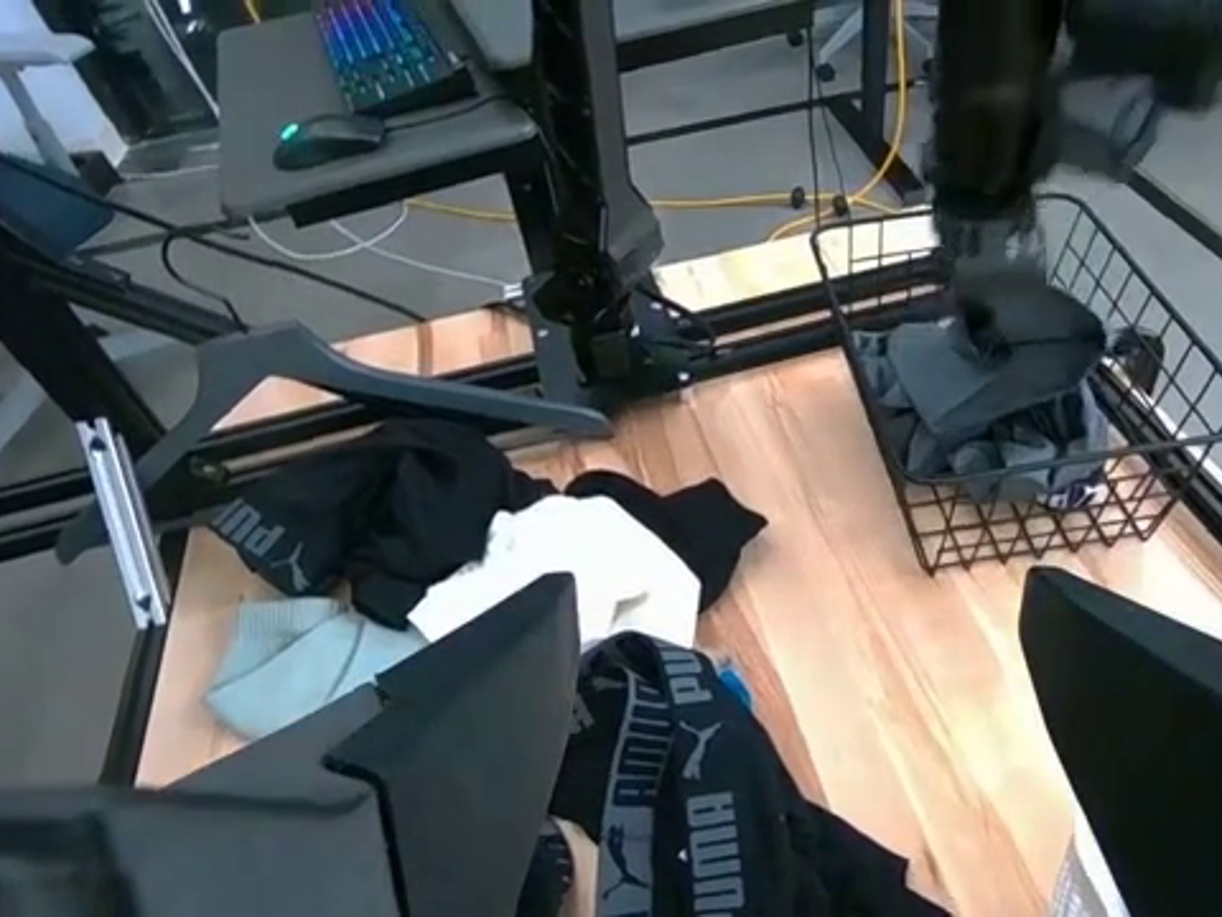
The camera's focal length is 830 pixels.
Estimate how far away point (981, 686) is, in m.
0.51
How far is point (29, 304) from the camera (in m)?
0.52
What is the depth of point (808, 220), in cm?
250.6
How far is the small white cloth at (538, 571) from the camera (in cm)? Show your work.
True span ≈ 16.7 cm
Edge pixels: (456, 571), (691, 571)
Span in pixels = 691 - 456 = 235 px
Distance from the camera = focal length · true span / span in pixels = 830 · 16.7 / 235 = 59.0 cm
